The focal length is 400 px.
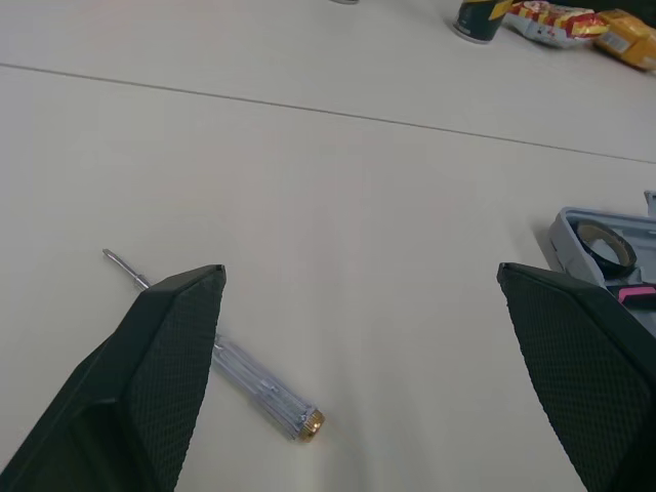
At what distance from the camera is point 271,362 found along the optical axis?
0.168 metres

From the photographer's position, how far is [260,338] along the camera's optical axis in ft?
0.570

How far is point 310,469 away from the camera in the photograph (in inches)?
5.80

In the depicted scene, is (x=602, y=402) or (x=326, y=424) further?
(x=326, y=424)

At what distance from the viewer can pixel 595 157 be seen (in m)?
0.369

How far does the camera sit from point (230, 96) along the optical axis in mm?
300

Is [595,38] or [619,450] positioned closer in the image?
[619,450]

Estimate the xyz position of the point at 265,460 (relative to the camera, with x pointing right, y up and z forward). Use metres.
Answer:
(-0.023, -0.079, 0.145)

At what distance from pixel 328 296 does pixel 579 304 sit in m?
0.136

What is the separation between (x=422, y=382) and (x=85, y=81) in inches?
11.19

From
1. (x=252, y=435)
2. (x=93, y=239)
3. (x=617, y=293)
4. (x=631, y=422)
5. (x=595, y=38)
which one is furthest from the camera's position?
(x=595, y=38)

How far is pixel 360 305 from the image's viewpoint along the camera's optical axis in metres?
0.199

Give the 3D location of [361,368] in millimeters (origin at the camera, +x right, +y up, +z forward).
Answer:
(14, -55, 178)

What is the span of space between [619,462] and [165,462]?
0.235 ft

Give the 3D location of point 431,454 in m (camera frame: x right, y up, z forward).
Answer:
(0.040, -0.084, 0.160)

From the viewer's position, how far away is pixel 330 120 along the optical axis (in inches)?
12.08

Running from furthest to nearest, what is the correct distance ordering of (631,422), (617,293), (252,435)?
(617,293) → (252,435) → (631,422)

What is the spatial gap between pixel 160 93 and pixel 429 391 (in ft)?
0.842

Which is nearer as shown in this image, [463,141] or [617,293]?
[617,293]

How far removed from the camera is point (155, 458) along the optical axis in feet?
0.205

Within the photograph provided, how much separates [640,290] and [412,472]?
6.83 inches

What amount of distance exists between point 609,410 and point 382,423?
11.5 cm

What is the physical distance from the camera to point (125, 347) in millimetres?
62
